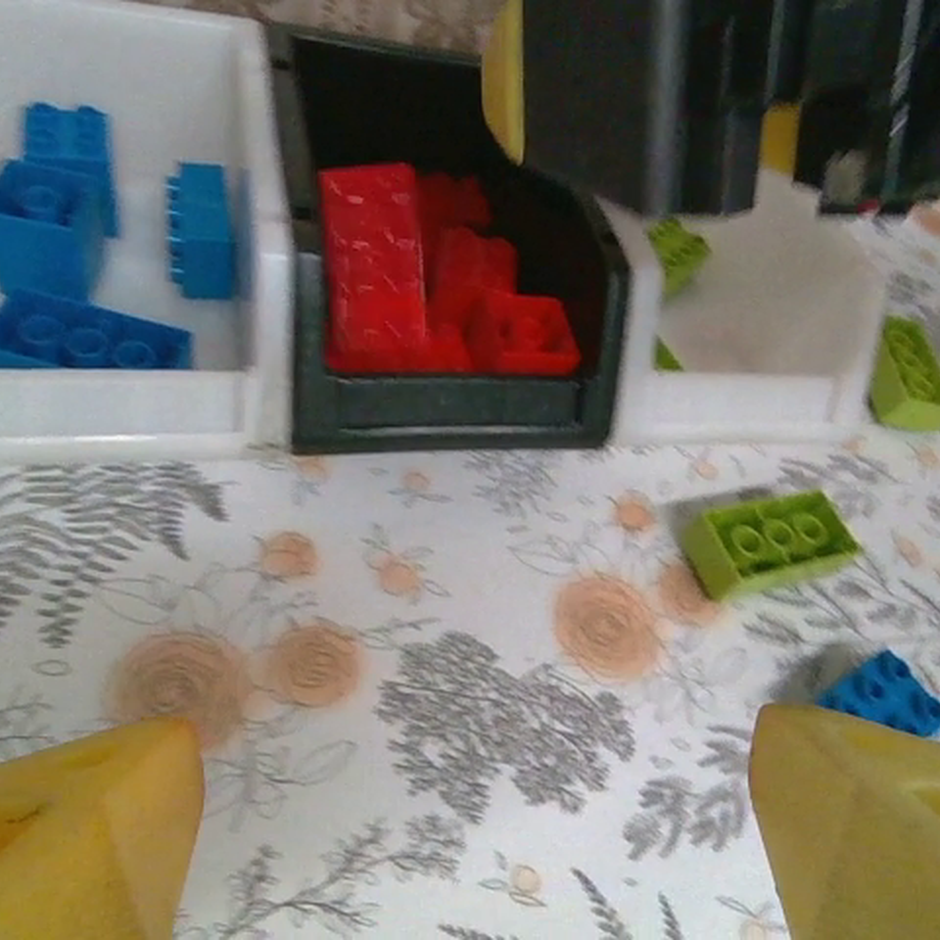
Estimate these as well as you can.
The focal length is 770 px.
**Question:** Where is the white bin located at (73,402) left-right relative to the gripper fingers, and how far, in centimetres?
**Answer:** left: 11.9 cm

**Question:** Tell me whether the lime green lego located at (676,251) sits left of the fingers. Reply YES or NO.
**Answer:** NO

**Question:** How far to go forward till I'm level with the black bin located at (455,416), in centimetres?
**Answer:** 18.3 cm

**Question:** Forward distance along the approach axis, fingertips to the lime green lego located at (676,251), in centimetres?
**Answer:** 32.4 cm

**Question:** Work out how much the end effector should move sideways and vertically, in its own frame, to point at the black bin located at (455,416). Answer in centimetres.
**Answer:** left: 0.5 cm; down: 2.9 cm

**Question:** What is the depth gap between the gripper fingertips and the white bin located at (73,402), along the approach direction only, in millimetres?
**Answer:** 145 mm

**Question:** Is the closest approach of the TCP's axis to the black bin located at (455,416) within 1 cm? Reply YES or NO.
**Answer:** NO

